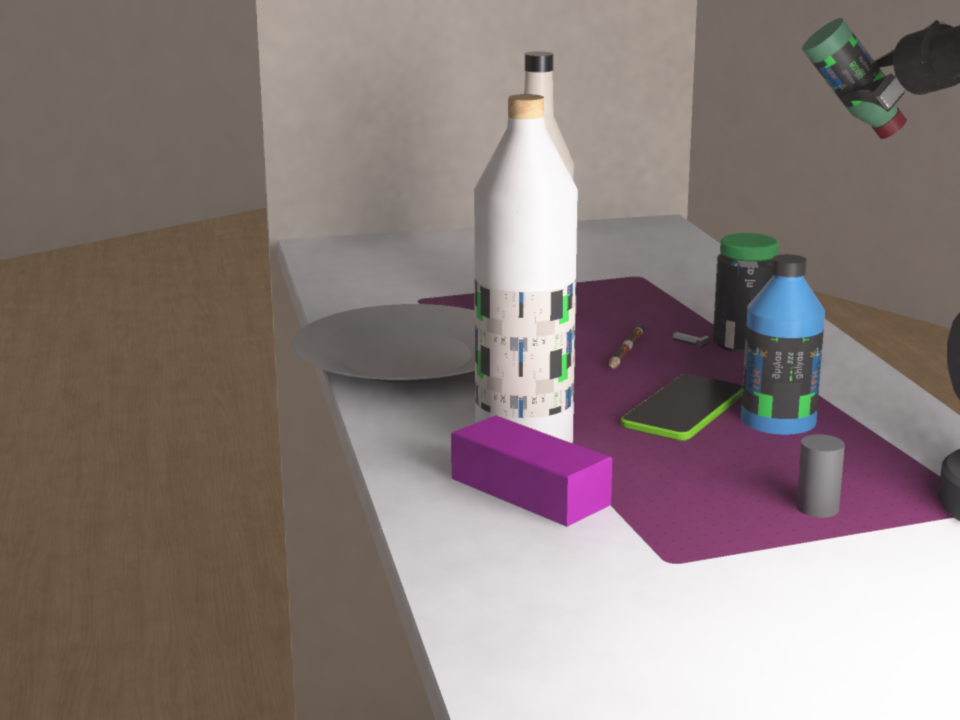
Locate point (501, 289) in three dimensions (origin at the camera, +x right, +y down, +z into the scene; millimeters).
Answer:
(18, -60, 1245)

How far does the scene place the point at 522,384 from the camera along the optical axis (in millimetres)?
1269

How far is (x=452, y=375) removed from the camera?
1433mm

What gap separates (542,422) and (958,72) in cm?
46.3

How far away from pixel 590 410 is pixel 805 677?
47.6 cm

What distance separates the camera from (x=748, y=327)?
1.341m

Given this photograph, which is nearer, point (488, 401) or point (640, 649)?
point (640, 649)

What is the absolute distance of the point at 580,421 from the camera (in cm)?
137.6

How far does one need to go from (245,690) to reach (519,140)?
141.9 centimetres

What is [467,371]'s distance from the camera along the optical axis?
144.3 centimetres

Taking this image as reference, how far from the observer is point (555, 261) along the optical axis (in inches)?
48.77

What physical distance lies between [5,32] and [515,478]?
149.55 inches

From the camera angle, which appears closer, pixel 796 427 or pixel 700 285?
pixel 796 427

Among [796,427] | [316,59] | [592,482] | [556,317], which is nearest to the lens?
[592,482]

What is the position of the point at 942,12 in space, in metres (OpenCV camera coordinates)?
(1.202, -0.903, 3.831)

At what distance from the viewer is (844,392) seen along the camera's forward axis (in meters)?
1.443

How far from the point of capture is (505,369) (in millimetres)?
1268
